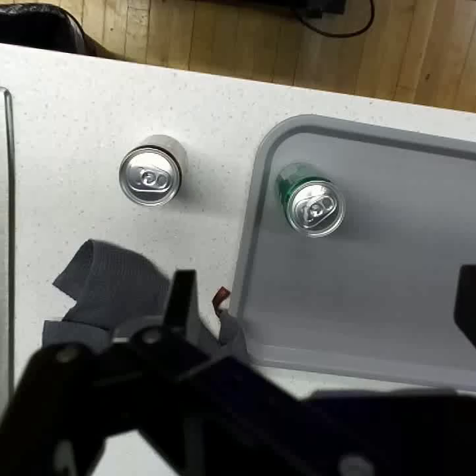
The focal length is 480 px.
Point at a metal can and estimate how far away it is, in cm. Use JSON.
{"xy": [313, 202], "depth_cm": 44.3}
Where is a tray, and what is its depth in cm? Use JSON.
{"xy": [345, 295], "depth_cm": 58.5}
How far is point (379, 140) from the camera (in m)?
0.529
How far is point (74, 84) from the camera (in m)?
0.501
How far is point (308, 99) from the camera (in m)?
0.513
